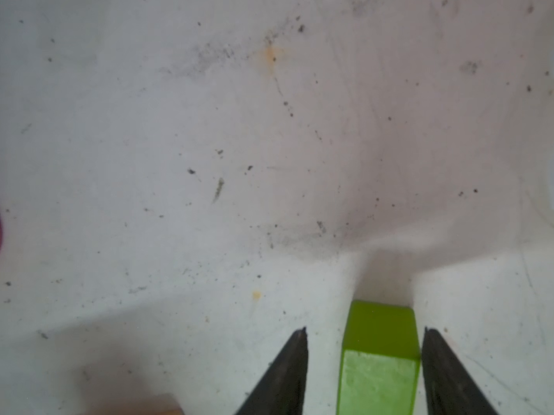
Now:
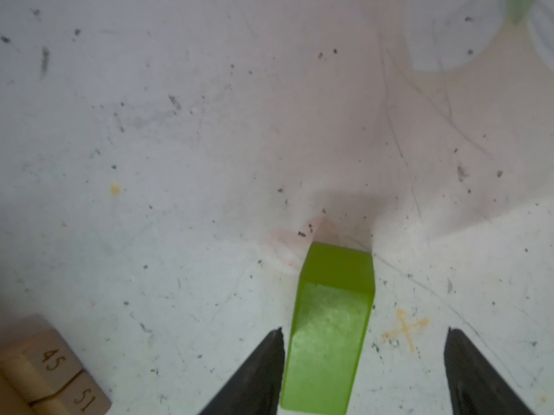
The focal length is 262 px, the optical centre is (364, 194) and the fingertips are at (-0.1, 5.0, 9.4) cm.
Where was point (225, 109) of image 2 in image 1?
[365, 235]
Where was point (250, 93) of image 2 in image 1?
[390, 222]
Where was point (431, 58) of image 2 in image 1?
out of view
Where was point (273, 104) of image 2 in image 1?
[410, 232]
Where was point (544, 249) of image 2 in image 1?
out of view
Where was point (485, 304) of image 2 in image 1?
out of view
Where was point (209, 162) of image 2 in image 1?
[343, 278]
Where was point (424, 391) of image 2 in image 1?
out of view
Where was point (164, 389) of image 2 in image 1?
out of view
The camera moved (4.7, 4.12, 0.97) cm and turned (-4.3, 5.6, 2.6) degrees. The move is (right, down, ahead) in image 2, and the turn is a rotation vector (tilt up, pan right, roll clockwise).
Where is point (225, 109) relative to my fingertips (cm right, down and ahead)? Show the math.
Match in image 1: (365, 235)
Lens distortion: small
Without the rotation = (365, 235) rotated by (4.3, -5.6, -2.6) degrees = (341, 216)
Shift in x = 341 - 225 = 116 px
Pixels from centre = 341 - 364 = -23 px
Depth = (focal length * move right - pixels from centre * move ahead) / shift = (262 * 4.7 - (-23) * 0.97) / 116 = (1231.4 - (-22.31)) / 116 = 1253.71 / 116 = 10.8 cm
Right of the camera: about -5.7 cm
Down from the camera: about -3.3 cm
Offset = (right, down, depth) - fingertips = (-5.7, -3.3, 10.8) - (-0.1, 5.0, 9.4) = (-5.6, -8.3, 1.4) cm
Between the fingers? no
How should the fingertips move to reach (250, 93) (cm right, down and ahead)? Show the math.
Match in image 1: (390, 222)
Lens distortion: small
Without the rotation = (390, 222) rotated by (4.3, -5.6, -2.6) degrees = (365, 202)
Shift in x = 365 - 250 = 115 px
Pixels from centre = 365 - 364 = 1 px
Depth = (focal length * move right - pixels from centre * move ahead) / shift = (262 * 4.7 - 1 * 0.97) / 115 = (1231.4 - 0.97) / 115 = 1230.43 / 115 = 10.7 cm
Right of the camera: about -4.7 cm
Down from the camera: about -3.9 cm
Offset = (right, down, depth) - fingertips = (-4.7, -3.9, 10.7) - (-0.1, 5.0, 9.4) = (-4.6, -8.9, 1.3) cm
Between the fingers? no
